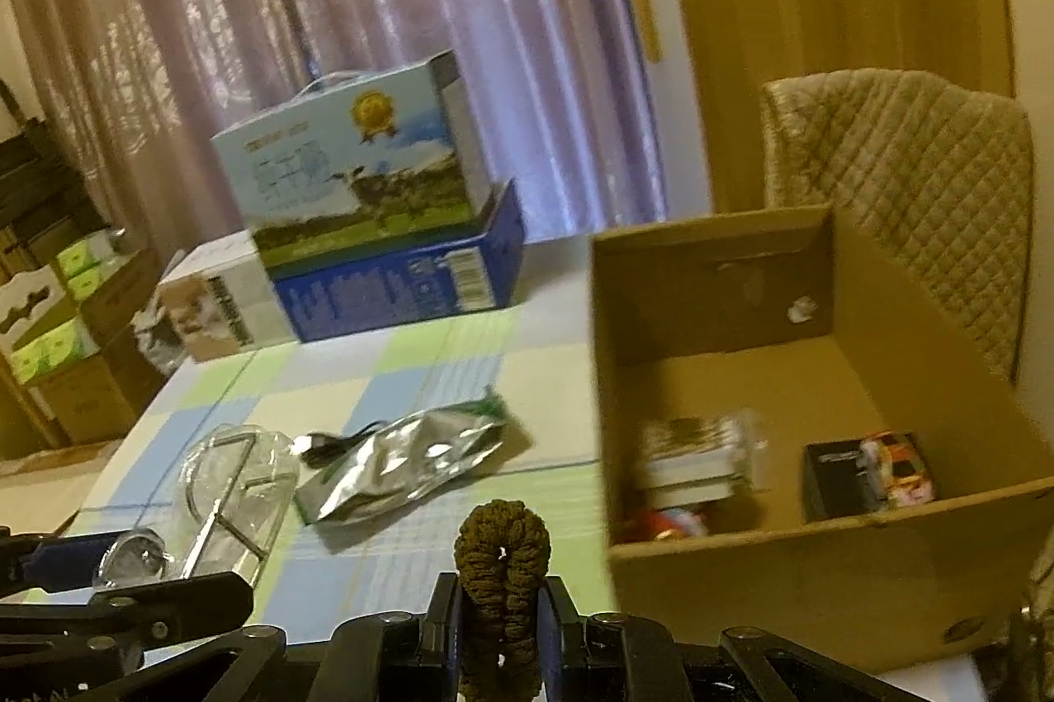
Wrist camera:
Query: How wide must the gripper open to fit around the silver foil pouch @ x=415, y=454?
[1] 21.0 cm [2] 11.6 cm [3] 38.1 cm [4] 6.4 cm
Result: 4
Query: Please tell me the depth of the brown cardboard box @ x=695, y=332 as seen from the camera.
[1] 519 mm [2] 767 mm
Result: 1
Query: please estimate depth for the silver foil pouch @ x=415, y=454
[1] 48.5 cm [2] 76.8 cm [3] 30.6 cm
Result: 1
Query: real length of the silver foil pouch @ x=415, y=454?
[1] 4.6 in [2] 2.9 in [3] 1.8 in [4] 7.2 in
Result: 4
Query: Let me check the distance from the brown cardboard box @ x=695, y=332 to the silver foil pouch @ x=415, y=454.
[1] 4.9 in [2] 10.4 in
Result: 2
